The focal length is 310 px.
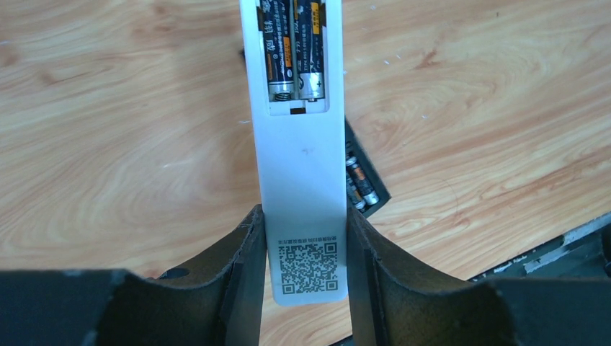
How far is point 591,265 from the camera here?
0.329 meters

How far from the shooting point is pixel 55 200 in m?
0.196

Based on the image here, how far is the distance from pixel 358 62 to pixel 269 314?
0.677ft

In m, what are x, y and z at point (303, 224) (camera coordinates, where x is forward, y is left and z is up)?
(0.130, 0.003, -0.020)

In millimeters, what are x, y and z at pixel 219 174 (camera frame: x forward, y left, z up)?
(219, 64, 1)

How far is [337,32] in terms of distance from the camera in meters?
0.107

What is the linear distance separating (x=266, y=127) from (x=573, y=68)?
1.044 ft

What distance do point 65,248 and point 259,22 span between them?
199 mm

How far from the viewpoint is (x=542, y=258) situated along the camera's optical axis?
310mm

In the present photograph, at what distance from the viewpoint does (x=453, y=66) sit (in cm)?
25.2

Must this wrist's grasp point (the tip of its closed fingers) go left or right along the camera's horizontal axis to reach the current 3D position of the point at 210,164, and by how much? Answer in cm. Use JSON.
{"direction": "left", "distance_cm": 6.9}

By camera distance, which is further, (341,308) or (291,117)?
(341,308)

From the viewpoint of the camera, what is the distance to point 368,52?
0.232 m

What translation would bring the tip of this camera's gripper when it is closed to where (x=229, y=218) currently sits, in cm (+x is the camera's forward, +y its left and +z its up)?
(7.6, 5.8, -1.3)

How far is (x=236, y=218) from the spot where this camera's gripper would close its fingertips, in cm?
9.5

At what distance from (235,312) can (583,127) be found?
37.2cm

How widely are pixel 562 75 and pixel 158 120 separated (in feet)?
1.128

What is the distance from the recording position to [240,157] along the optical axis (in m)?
0.221

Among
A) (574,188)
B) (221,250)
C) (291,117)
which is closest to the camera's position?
(221,250)

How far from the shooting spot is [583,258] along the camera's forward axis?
1.063 feet

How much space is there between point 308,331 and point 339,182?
183 millimetres

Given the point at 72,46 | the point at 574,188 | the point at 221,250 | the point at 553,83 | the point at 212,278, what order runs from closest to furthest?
the point at 212,278, the point at 221,250, the point at 72,46, the point at 553,83, the point at 574,188

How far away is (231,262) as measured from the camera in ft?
0.268

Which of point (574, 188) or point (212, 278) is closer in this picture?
point (212, 278)

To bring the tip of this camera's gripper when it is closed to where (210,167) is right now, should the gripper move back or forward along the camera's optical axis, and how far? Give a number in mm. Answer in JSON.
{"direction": "forward", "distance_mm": 67}

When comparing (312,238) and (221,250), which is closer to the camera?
(221,250)

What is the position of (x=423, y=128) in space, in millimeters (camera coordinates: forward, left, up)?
(254, -92, 39)
